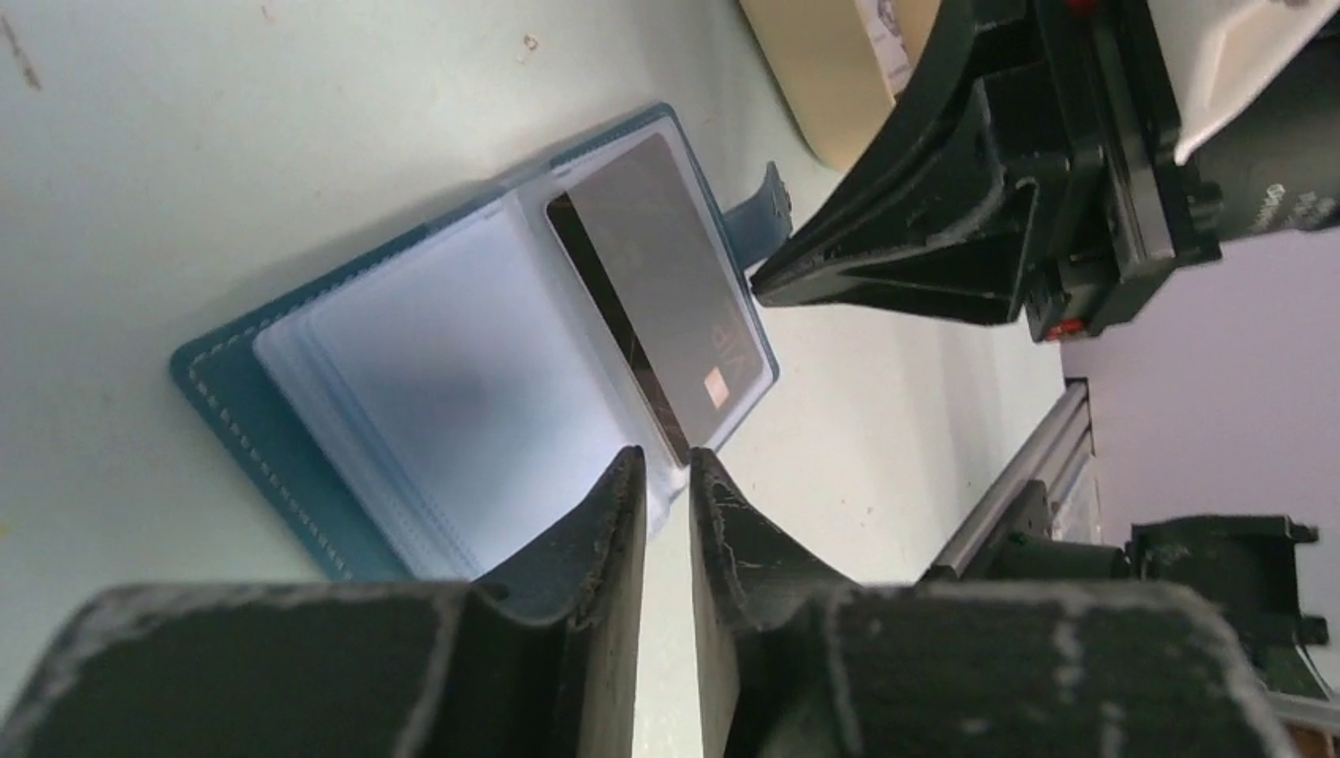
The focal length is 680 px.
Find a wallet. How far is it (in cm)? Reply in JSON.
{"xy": [425, 395], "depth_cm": 14.4}
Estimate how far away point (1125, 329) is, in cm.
62.0
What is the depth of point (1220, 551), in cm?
34.1
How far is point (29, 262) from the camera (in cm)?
10.5
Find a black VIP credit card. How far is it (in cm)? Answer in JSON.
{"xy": [626, 220], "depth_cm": 18.9}
